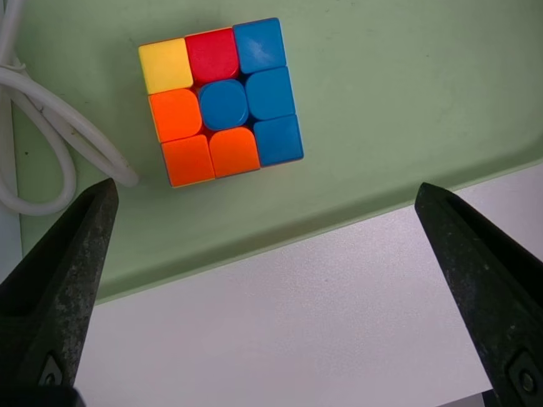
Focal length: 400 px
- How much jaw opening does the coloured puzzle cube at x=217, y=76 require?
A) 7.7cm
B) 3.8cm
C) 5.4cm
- C
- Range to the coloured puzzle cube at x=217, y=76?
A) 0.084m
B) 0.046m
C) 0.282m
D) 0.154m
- D
